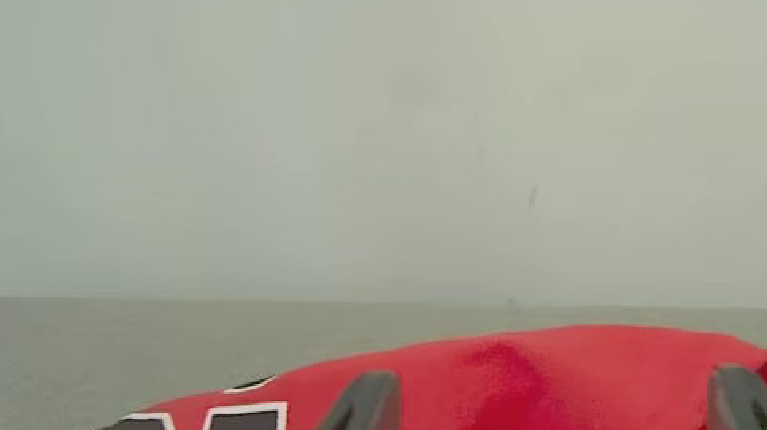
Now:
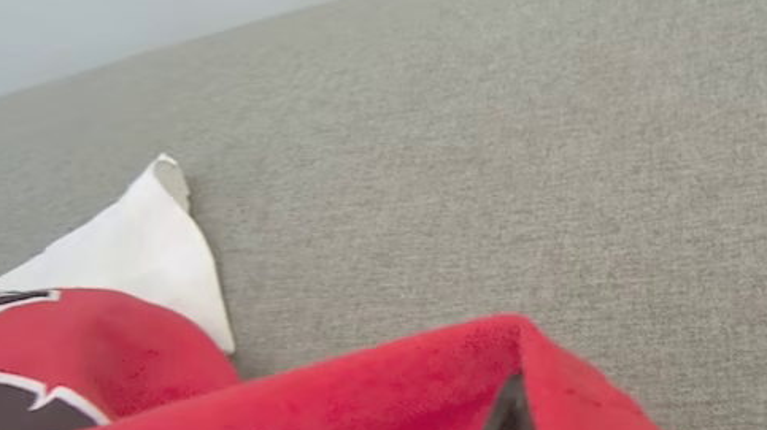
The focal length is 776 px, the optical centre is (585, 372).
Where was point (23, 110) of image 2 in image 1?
[95, 324]
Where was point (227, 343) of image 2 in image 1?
out of view
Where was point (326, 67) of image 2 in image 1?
hidden
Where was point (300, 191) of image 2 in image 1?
out of view
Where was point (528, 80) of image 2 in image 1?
out of view
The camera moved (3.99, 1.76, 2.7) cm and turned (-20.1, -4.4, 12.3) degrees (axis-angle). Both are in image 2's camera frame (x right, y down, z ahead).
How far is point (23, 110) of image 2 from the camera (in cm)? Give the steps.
In image 1: (95, 324)
Lens distortion: too large to triangulate
Estimated depth ≈ 42.2 cm
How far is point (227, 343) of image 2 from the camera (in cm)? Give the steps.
In image 1: out of view, so can't triangulate
Estimated depth ≈ 23.7 cm
